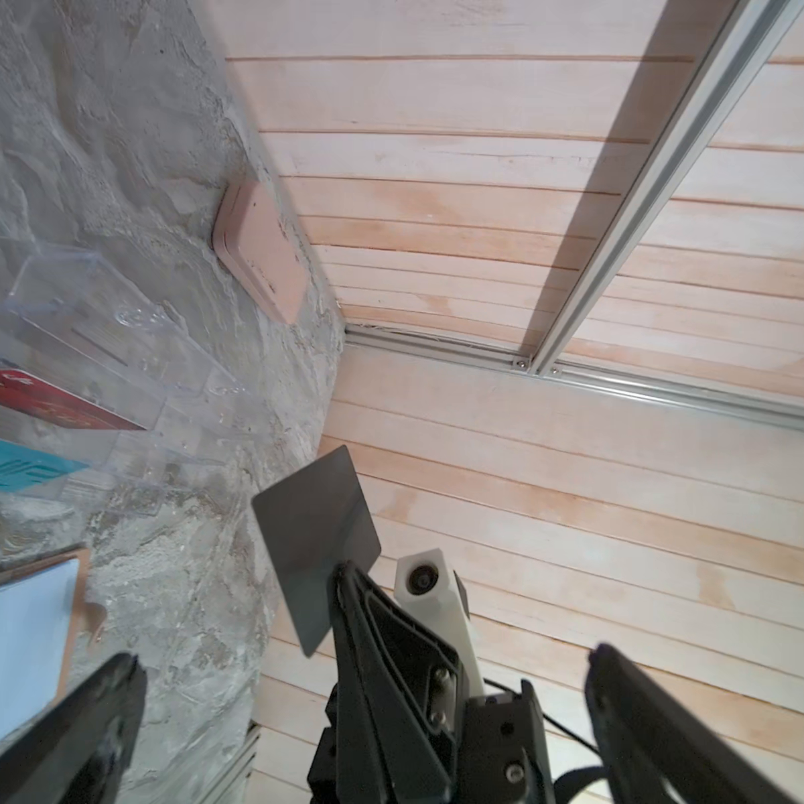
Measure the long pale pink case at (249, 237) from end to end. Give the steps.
Actual size ≈ 15.4 cm
Opposite edges: (227, 190), (291, 323)
Size in the image = sqrt((291 - 227)^2 + (323 - 190)^2) = 148 px
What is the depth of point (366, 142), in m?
0.464
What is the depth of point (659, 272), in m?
0.551
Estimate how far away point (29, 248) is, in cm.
24.5
